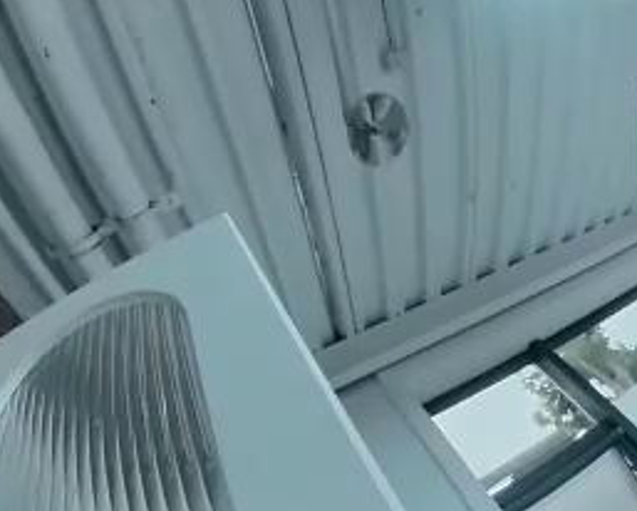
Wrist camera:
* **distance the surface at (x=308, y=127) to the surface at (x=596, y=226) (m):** 2.1
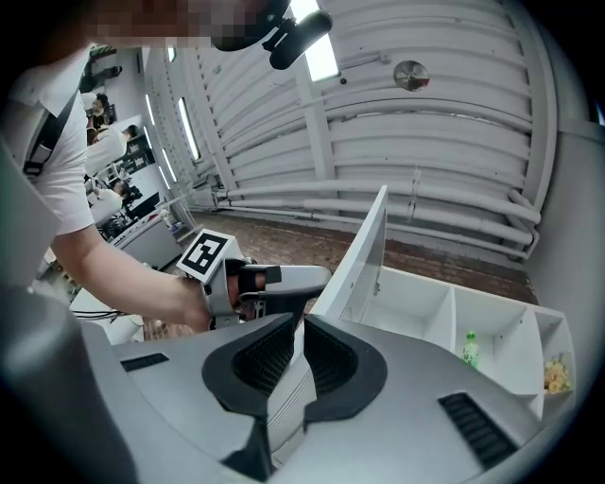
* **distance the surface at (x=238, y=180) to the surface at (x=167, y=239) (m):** 1.5
